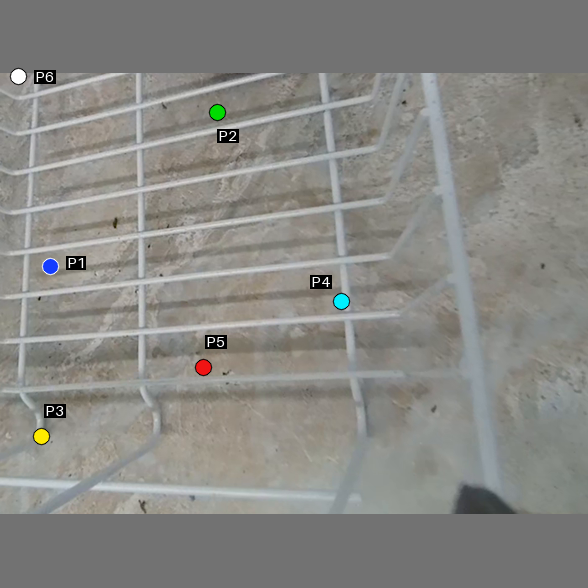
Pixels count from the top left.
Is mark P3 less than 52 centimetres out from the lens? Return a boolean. true
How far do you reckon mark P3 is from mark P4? About 20 centimetres.
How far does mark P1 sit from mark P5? My estimate is 13 centimetres.
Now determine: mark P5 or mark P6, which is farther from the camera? It's mark P6.
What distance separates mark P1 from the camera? Roughly 35 centimetres from the viewpoint.
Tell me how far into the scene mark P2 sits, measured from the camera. Estimated at 34 centimetres.
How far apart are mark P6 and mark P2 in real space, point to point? Roughly 17 centimetres.
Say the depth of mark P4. It's 31 centimetres away.
